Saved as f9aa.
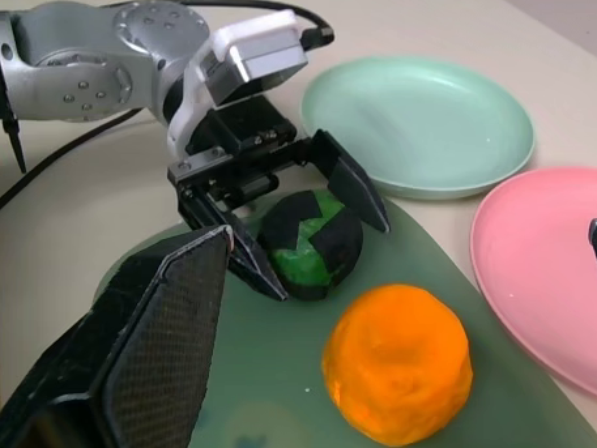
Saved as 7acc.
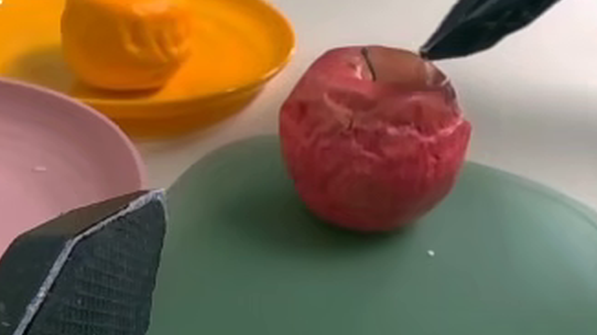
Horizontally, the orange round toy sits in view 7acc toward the left.
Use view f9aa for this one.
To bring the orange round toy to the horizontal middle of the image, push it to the left.
